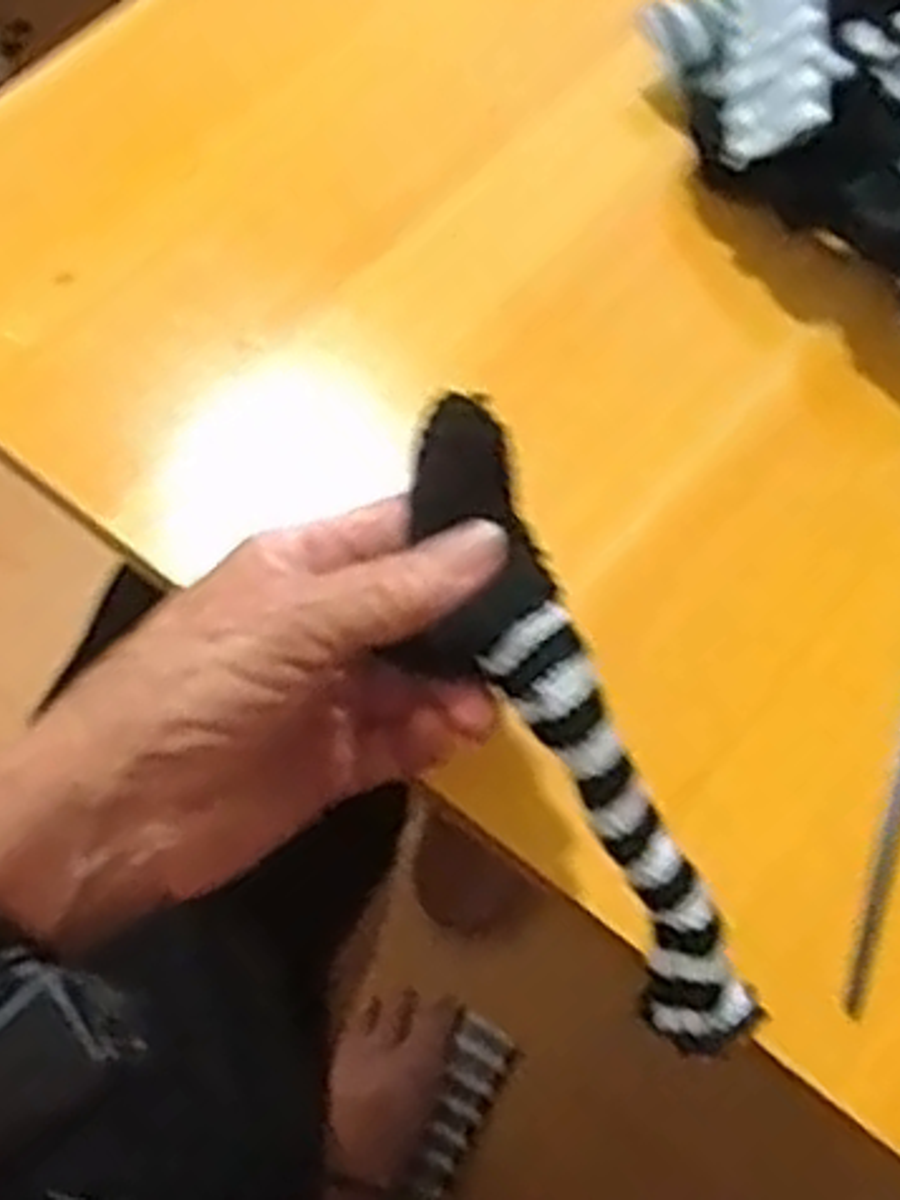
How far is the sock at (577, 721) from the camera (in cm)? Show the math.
Edge pixels: (426, 416), (714, 1055)
True size ≈ 17.2 cm
Size in the image = √((714 - 426)² + (1055 - 416)²) = 701 px
Focal length ≈ 1450 px
Distance from the camera = focal length × true size / size in the image = 1450 × 17.2 / 701 = 35.6 cm
